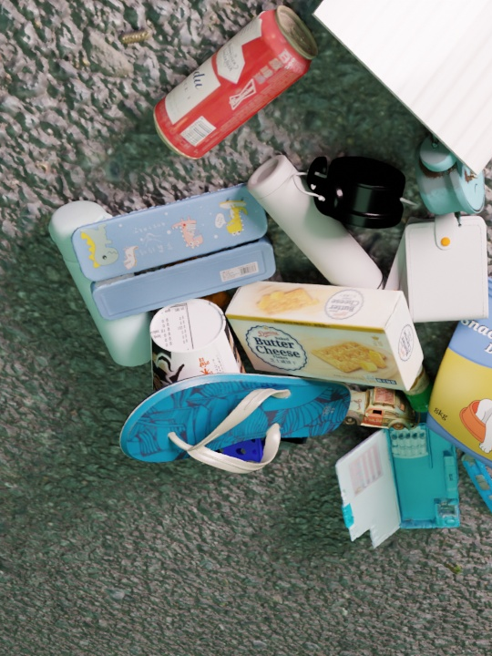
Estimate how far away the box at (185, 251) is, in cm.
91.6
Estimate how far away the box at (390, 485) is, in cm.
116.5
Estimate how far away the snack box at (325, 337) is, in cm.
95.3
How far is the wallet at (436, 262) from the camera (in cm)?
91.4
